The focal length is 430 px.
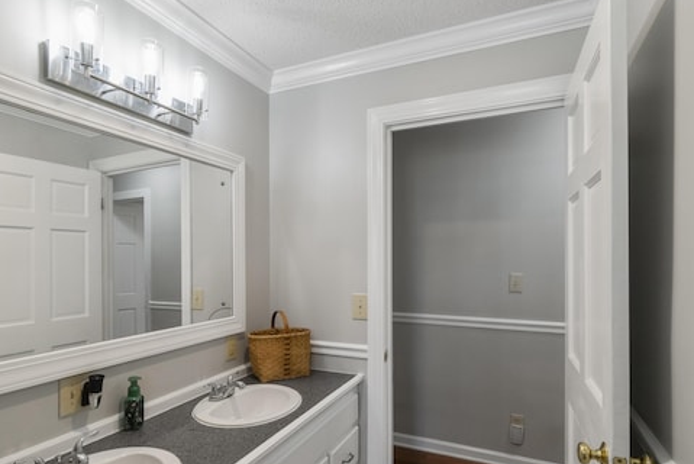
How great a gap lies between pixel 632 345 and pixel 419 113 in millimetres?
1278

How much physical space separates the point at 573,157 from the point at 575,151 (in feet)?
0.16

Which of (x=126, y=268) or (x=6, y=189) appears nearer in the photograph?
(x=6, y=189)

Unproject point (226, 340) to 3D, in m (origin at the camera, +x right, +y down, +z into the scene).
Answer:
(-0.58, 0.52, 1.98)

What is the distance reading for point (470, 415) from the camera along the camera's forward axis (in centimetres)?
281

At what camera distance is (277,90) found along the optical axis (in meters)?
2.38

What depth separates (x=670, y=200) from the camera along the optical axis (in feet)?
3.32

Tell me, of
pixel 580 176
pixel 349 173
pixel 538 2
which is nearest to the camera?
pixel 580 176

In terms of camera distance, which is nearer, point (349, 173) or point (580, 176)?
point (580, 176)

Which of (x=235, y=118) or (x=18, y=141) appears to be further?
(x=235, y=118)

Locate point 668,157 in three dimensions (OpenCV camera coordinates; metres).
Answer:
(0.71, -0.16, 1.03)

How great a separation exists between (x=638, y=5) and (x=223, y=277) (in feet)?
5.83

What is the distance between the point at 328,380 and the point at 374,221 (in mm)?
801

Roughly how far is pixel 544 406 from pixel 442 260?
1.07m

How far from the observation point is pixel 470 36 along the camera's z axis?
202cm

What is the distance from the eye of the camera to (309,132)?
7.57 feet

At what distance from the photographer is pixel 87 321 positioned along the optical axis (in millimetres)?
1331

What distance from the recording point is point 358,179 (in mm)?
2175

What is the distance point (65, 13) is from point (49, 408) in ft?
4.00

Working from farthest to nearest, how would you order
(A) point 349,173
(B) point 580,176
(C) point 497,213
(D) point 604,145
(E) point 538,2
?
(C) point 497,213
(A) point 349,173
(E) point 538,2
(B) point 580,176
(D) point 604,145

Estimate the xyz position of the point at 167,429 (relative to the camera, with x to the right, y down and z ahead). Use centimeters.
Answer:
(-62, 68, 140)

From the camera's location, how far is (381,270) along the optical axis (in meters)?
2.09

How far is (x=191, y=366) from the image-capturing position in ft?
5.74
